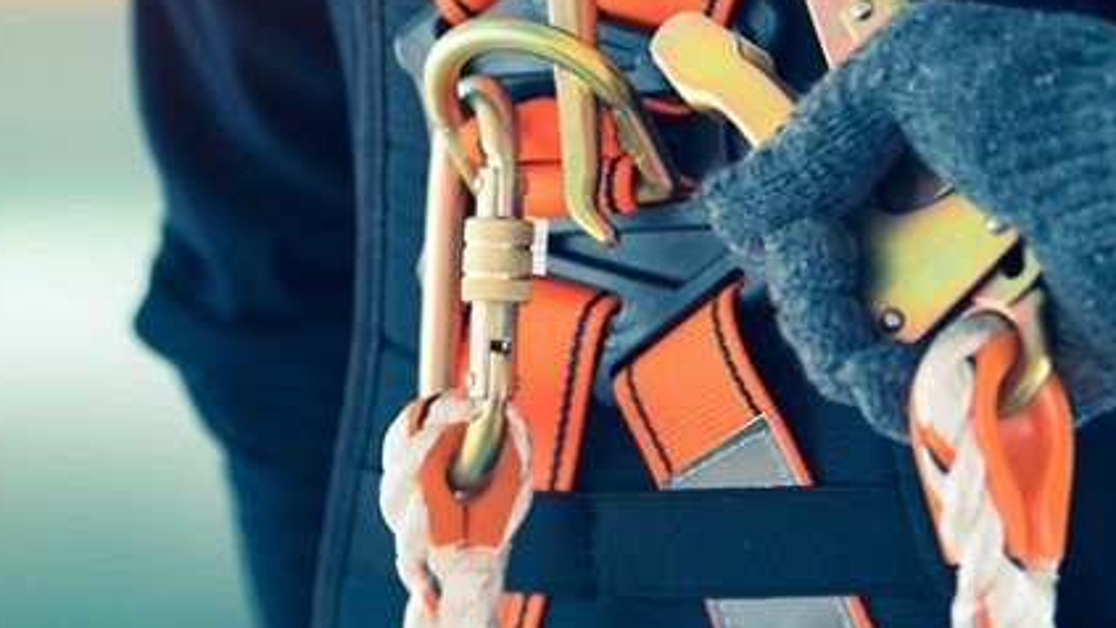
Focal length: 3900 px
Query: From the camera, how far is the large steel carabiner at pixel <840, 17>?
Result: About 108.0 cm.
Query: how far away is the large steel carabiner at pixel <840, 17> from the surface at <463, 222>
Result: About 13.7 cm.
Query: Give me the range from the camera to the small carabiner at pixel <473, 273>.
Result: About 112.9 cm.
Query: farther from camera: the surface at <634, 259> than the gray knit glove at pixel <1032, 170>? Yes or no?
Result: Yes.
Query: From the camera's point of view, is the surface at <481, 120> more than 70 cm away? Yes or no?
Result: Yes.
